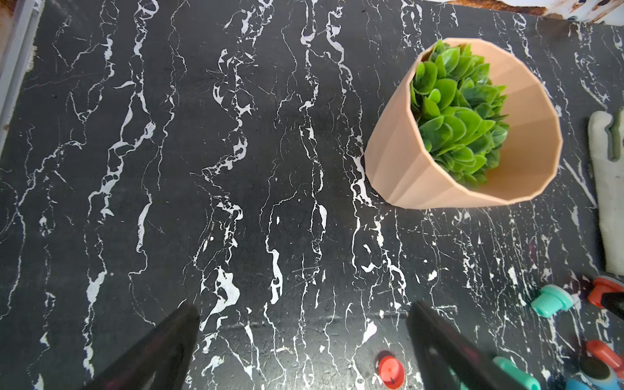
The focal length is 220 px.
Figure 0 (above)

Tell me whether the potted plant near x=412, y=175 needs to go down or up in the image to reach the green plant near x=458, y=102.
Up.
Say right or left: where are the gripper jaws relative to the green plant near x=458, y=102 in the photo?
Left.
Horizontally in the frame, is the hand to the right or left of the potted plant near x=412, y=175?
Left.
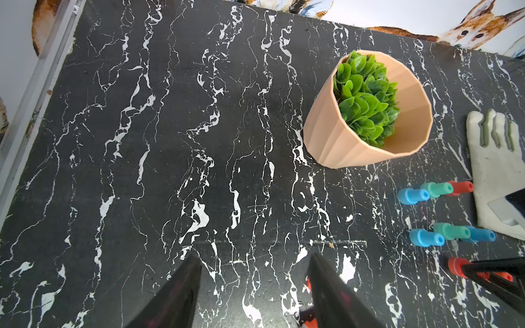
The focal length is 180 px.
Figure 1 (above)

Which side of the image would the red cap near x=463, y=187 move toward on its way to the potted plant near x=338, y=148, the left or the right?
Left.
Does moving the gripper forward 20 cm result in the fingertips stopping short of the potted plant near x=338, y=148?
No.
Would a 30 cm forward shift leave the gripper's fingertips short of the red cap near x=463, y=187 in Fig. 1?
No.
